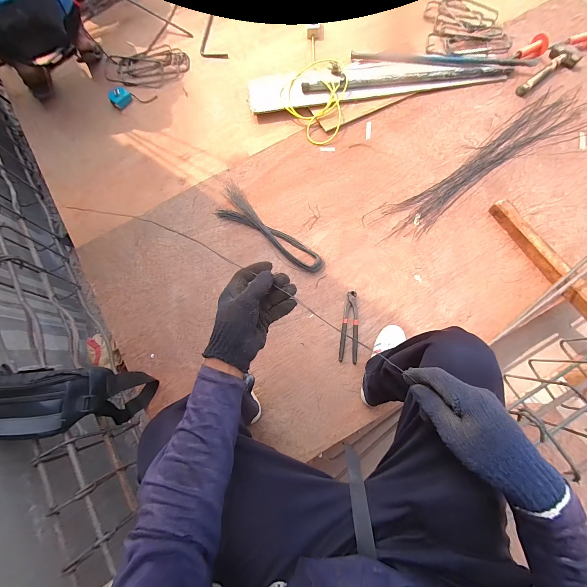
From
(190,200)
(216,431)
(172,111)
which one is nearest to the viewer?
(216,431)

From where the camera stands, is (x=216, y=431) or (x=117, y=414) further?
(x=117, y=414)

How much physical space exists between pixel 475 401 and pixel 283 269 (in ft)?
2.287

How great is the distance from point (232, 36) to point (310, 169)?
88.6cm

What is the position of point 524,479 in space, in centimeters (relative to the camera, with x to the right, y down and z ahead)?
(21.8, 17.6, 25.1)

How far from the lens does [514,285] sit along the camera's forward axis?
867 millimetres

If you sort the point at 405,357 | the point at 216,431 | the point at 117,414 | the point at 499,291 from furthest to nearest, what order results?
the point at 499,291, the point at 117,414, the point at 405,357, the point at 216,431

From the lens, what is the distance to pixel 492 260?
89.3 cm

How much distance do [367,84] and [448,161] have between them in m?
0.476

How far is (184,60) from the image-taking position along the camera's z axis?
4.070 ft

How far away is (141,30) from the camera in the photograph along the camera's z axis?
4.467 ft

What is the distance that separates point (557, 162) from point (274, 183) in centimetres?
107.4

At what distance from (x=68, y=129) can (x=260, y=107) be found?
0.865 m

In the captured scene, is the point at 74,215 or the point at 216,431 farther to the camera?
the point at 74,215

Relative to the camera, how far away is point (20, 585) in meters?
0.478

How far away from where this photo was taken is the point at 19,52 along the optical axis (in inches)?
39.81

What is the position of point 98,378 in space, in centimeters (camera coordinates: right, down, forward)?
(-44.3, 19.3, 60.3)

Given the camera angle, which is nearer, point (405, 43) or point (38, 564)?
point (38, 564)

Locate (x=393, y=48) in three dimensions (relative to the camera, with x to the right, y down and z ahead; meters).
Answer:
(0.460, -1.130, 1.222)

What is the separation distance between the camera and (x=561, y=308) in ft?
3.298

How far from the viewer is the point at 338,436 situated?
764 millimetres

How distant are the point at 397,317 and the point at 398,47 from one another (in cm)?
128.0

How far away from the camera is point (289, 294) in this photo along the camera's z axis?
15.41 inches
